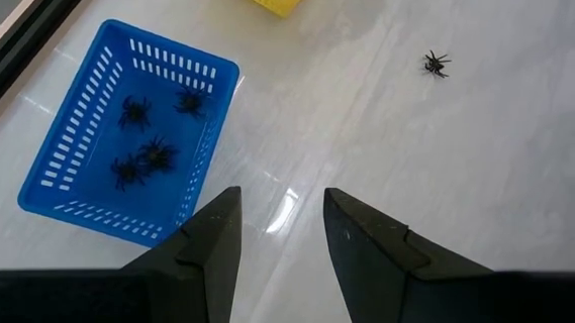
Suppose a robot must pull the blue basket @ (140,66), not push it, so it lines up with the image centre. Which side of the blue basket @ (140,66) should the gripper hold, right or left?
Right.

If I poke the blue basket @ (140,66) on its right side, will it slide toward the centre of the photo?
No.

